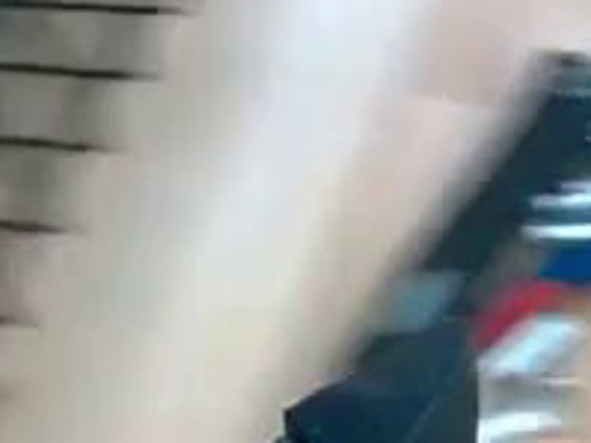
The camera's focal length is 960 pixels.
3D distance between the point at column 126, row 233 and the point at column 432, row 55: 13.0 cm
Euclidean the point at column 170, row 260–the point at column 337, row 132: 7.4 cm
measured depth of the point at column 126, row 233: 34.5 cm
depth of the point at column 432, row 55: 36.8 cm
